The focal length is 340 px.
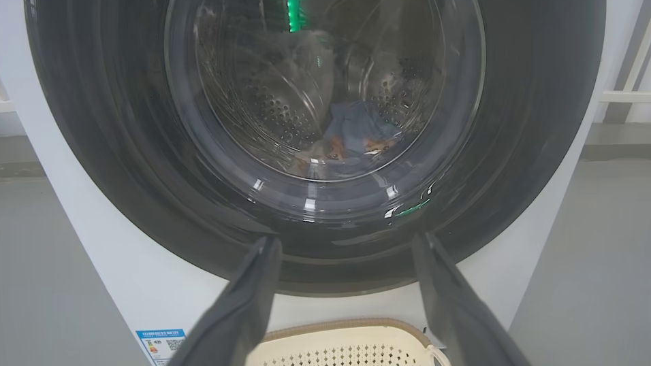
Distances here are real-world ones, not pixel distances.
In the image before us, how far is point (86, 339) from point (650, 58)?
188.2cm

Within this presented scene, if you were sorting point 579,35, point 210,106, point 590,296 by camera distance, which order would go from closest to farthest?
point 579,35, point 210,106, point 590,296

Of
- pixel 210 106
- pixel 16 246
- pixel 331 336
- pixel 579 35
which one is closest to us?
pixel 579 35

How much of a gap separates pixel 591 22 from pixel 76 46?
1.378 feet

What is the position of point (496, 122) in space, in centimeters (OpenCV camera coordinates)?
(16.7, -5.9, 31.1)

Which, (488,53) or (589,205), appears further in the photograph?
(589,205)

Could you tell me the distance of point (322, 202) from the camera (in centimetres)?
39.8

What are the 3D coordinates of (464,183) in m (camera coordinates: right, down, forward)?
(0.149, 0.001, 0.346)

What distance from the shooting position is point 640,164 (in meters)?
1.127

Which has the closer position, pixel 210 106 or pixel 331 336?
pixel 210 106

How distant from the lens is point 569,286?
64.7cm

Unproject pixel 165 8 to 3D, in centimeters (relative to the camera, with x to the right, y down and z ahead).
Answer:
(-13.7, -15.0, 29.4)

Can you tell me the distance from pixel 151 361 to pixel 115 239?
9.77 inches

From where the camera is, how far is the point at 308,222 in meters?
0.384

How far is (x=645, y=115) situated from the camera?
1.259 metres

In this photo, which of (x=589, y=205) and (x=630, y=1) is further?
(x=589, y=205)

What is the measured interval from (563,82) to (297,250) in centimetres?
31.3

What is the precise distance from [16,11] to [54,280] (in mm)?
639

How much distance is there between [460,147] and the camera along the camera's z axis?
34.1cm

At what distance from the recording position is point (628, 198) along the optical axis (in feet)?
3.065

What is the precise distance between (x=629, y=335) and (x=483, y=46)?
619mm

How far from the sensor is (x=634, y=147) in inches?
45.47

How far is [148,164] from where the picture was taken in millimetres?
337
